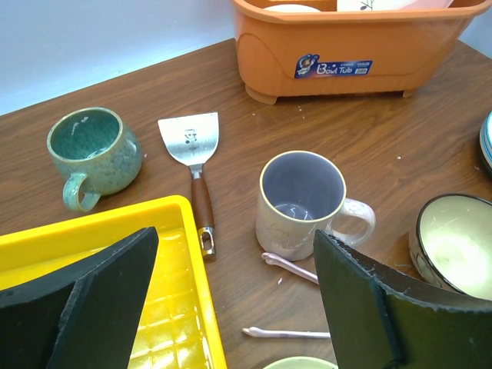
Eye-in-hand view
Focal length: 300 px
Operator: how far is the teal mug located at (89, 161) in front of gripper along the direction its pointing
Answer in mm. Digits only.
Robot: 176
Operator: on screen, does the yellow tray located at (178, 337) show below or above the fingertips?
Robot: below
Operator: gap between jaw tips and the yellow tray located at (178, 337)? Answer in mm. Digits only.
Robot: 234
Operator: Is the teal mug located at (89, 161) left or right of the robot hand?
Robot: left
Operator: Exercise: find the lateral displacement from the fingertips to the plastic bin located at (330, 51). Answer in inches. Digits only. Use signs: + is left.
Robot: -5.0
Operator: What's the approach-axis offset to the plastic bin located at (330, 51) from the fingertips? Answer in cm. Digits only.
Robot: 35.1
